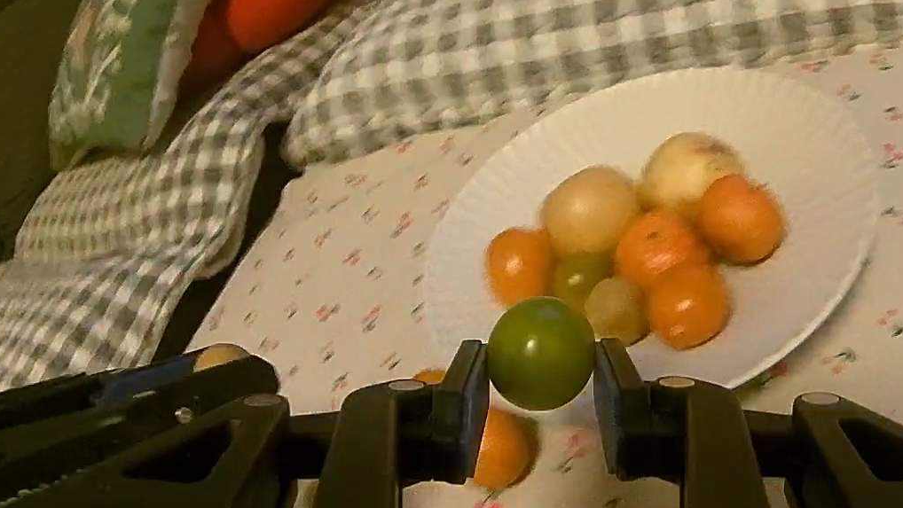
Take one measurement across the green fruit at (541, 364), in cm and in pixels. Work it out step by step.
Physical size ≈ 2.4 cm
Edge pixels: (541, 296), (541, 410)
Apparent size = 410 − 296 = 114 px
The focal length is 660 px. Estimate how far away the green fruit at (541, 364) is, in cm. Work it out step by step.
Distance = focal length × physical size / apparent size = 660 × 2.4 / 114 = 13.9 cm
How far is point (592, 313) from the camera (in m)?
0.259
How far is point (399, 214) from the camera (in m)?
0.435
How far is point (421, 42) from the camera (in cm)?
48.3
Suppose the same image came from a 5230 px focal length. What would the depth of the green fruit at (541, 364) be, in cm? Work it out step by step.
Distance = focal length × physical size / apparent size = 5230 × 2.4 / 114 = 110.1 cm
